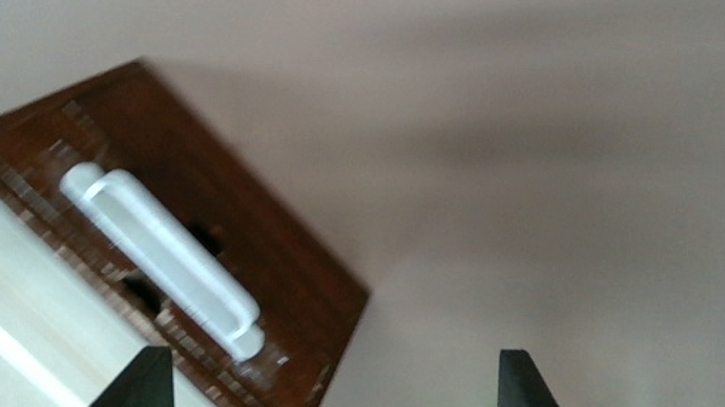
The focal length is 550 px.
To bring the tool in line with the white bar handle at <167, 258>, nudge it left.
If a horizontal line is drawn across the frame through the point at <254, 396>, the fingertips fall above it.
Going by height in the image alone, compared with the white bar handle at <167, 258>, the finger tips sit lower.
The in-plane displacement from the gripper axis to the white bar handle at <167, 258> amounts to 5.9in to the left and 3.0in down.
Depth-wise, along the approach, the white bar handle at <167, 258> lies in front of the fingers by 10.5in.
